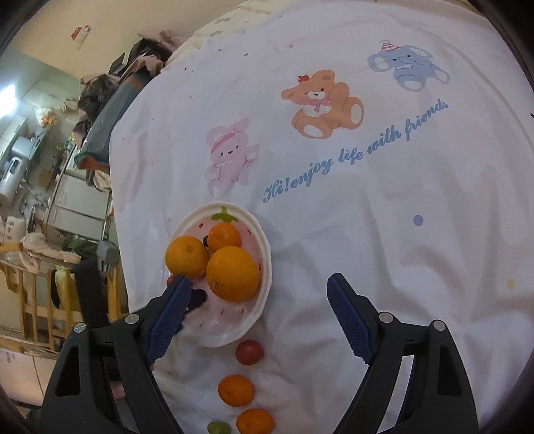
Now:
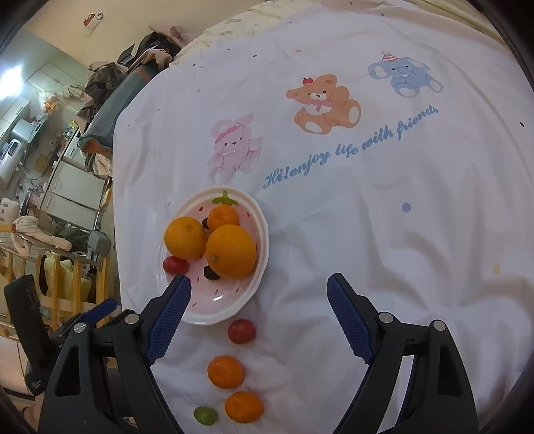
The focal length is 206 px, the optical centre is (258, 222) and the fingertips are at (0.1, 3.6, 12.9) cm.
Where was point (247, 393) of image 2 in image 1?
[257, 411]
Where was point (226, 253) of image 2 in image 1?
[226, 279]
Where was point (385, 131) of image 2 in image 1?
[392, 132]
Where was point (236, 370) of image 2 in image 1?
[246, 388]
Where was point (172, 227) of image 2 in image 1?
[172, 248]
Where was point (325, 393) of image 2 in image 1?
[334, 410]
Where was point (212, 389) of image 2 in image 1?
[224, 406]
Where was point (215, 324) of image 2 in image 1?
[224, 346]
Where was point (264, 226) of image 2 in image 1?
[265, 245]
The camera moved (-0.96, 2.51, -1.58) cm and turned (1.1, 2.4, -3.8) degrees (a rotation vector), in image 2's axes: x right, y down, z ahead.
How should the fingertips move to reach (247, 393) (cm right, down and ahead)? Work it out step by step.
Match in image 1: (257, 411)
Lens distortion: too large to triangulate
Depth by eye: about 17.0 cm
Right of the camera: about -1.3 cm
Down from the camera: about 19.2 cm
Offset = (right, down, depth) - fingertips = (-1.3, 19.2, 17.0) - (0.1, 3.6, 12.9) = (-1.4, 15.6, 4.1) cm
If I closed now, would that point be between the fingertips? no
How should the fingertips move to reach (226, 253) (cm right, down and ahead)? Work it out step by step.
Match in image 1: (226, 279)
Lens distortion: small
Without the rotation = (226, 279) rotated by (-1.1, -2.4, 3.8) degrees = (213, 281)
Shift in y = 281 - 253 = 28 px
Pixels from centre = 281 - 222 = 59 px
Depth = (focal length * move down - pixels from centre * move ahead) / shift = (206 * 2.51 - 59 * (-1.58)) / 28 = (517.06 - (-93.22)) / 28 = 610.28 / 28 = 21.8 cm
Right of the camera = (x - centre x) * depth / focal length = (226 - 258) * 21.8 / 206 = -3.4 cm
Down from the camera = (y - centre y) * depth / focal length = (253 - 222) * 21.8 / 206 = 3.3 cm
Offset = (right, down, depth) - fingertips = (-3.4, 3.3, 21.8) - (0.1, 3.6, 12.9) = (-3.5, -0.3, 8.9) cm
If I closed now, would that point be between the fingertips? no
